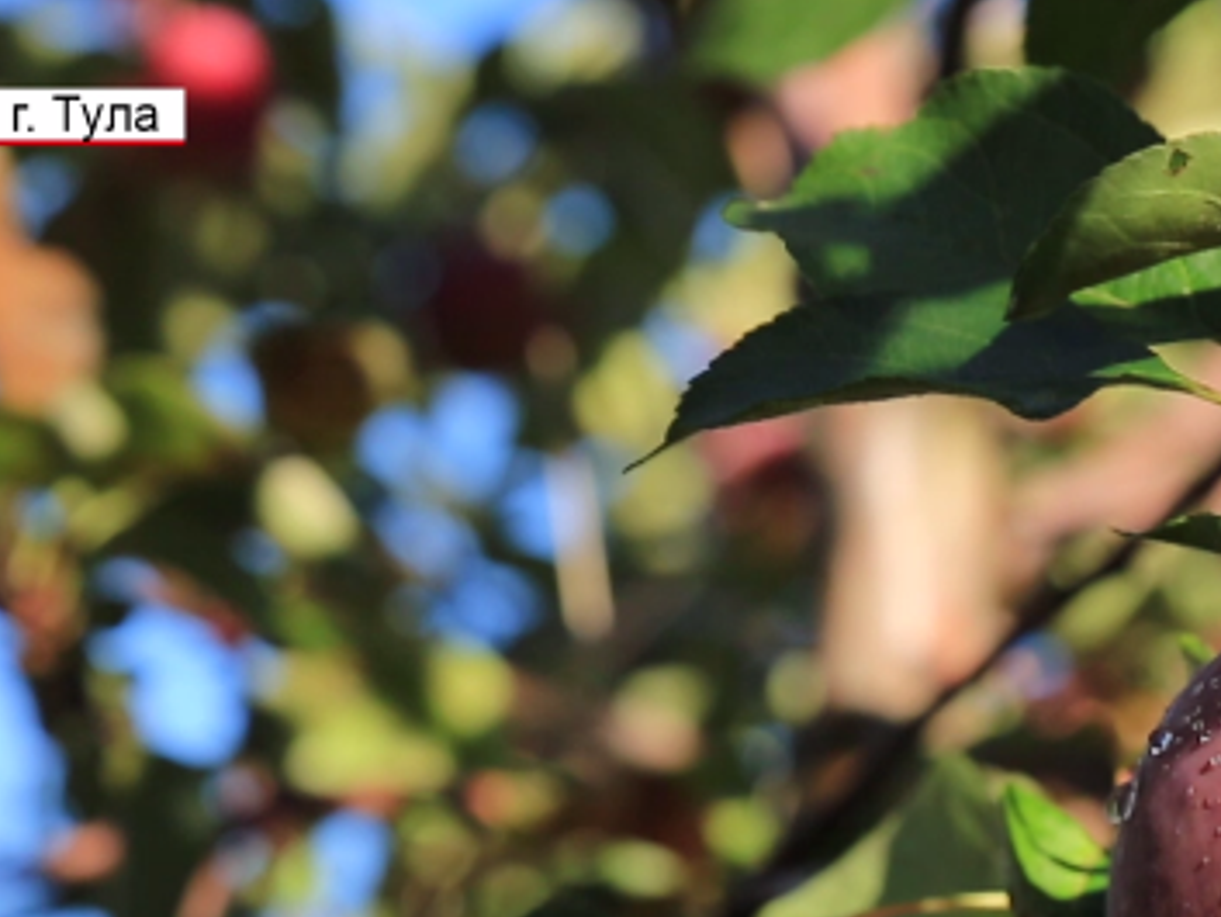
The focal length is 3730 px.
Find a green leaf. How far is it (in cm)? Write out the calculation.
Position in the image: (914, 361)
Endpoints: (700, 371), (1167, 365)
Apparent size = sqrt((1167 - 700)^2 + (371 - 365)^2) = 467 px
Physical size ≈ 4.5 cm
Depth = focal length * physical size / apparent size = 3730 * 4.5 / 467 = 35.9 cm
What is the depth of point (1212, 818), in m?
0.34
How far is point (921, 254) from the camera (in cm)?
37.5
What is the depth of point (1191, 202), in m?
0.33
